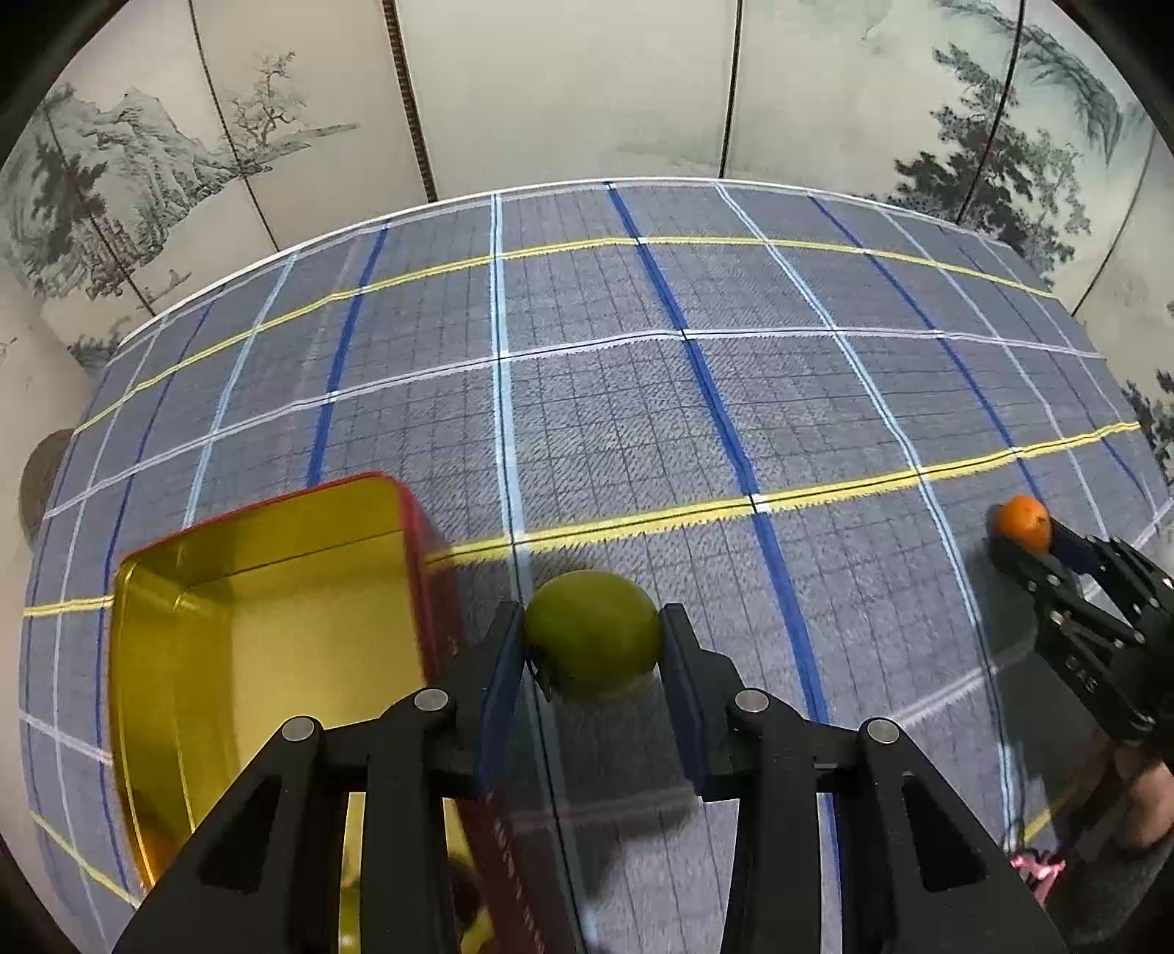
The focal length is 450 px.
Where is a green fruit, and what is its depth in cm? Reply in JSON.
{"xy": [593, 627], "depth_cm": 10.2}
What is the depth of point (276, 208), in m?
0.631
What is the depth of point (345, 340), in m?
0.251
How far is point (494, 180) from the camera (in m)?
0.592
